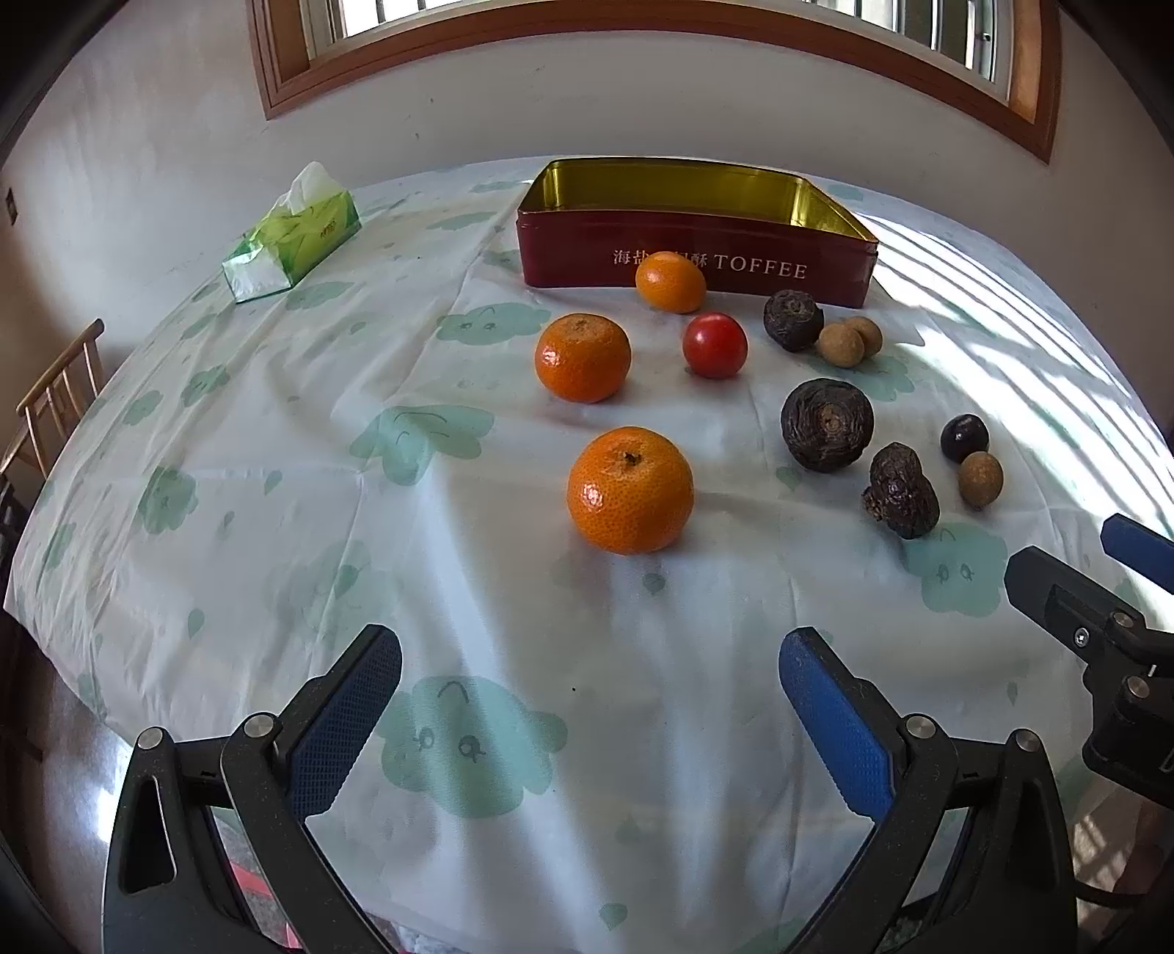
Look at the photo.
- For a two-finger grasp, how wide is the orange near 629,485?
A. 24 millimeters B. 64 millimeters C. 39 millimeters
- C
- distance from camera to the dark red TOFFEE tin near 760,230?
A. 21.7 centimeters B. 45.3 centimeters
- A
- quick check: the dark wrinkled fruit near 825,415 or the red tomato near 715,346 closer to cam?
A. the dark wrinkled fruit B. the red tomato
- A
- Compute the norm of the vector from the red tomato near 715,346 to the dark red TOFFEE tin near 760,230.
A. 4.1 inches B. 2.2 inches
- A
